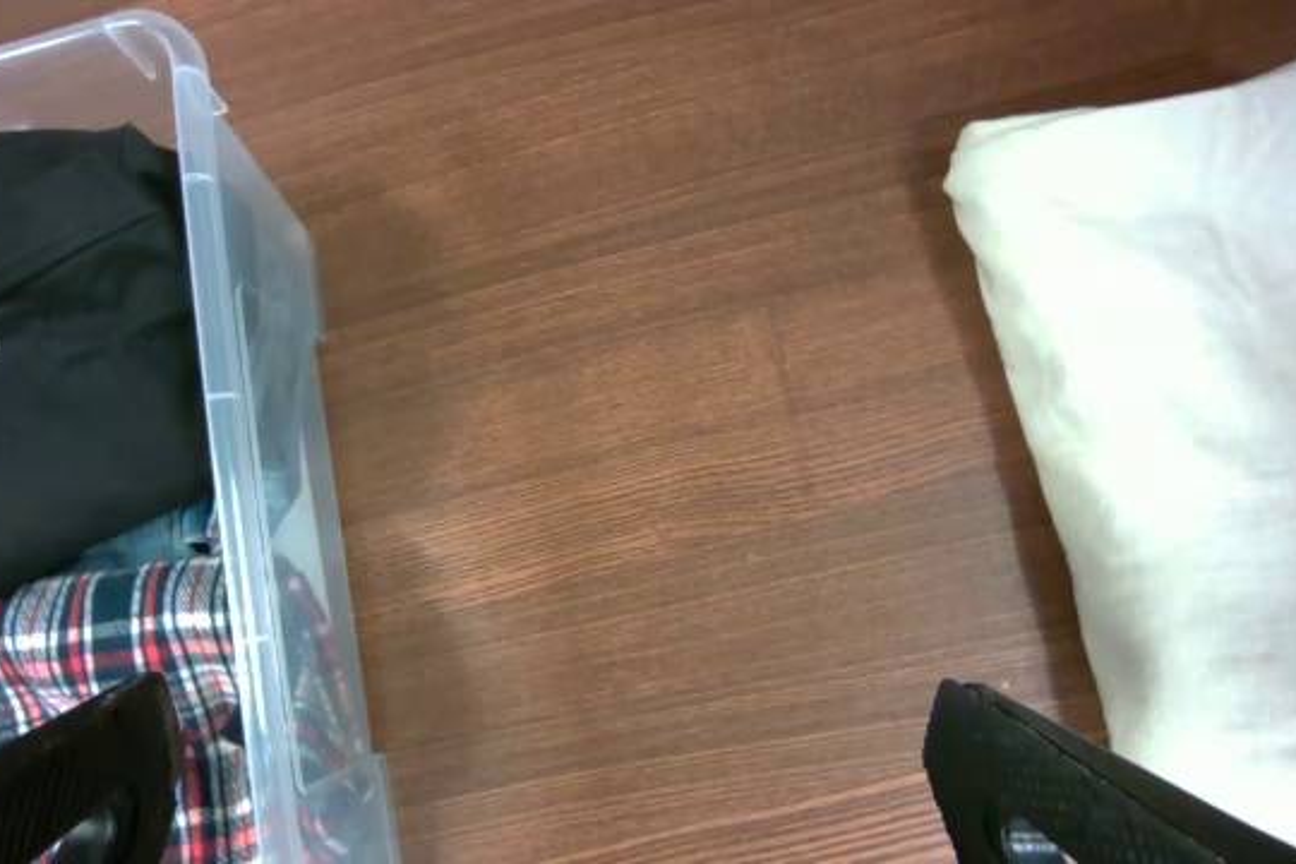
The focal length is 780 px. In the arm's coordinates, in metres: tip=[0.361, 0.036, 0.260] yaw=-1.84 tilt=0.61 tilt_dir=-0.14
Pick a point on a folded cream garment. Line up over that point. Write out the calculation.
Folded cream garment: pixel (1203, 409)
Spot straight below the gripper: (625, 610)
Error right in the image ≈ 0.237 m
Error up in the image ≈ 0.084 m
Image right, in the arm's axes = (cos(yaw), sin(yaw)) = (cos(-1.84), sin(-1.84)) = (-0.266, -0.964)
Image up, in the arm's axes = (-sin(yaw), cos(yaw)) = (0.964, -0.266)
Move = error right × image right + error up × image up = 0.237 × (-0.266, -0.964) + 0.084 × (0.964, -0.266) = (0.018, -0.251) m
Goal = tip + move = (0.361, 0.036) + (0.018, -0.251) = (0.379, -0.215) m
Length of the move = √(0.018² + (-0.251)²) = 0.252 m
Lined up before moving (within 0.02 m)? 0.252 ≥ 0.02, so no
